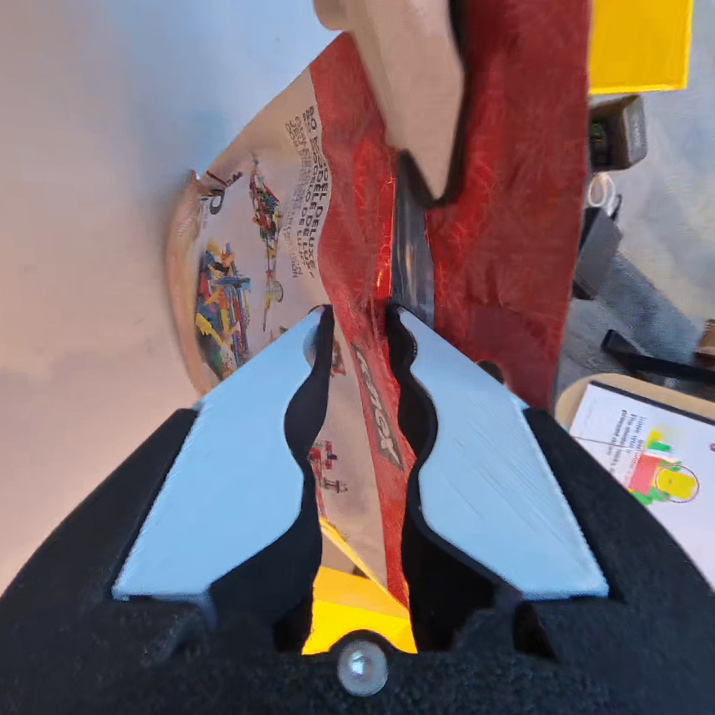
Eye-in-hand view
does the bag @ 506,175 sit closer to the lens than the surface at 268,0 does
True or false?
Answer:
true
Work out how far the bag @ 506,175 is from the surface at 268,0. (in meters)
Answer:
0.376
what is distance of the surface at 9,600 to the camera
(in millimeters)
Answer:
62
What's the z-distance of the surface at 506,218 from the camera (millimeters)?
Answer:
106
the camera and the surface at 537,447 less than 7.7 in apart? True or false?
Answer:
true
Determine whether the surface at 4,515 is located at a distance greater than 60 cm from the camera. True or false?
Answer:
false
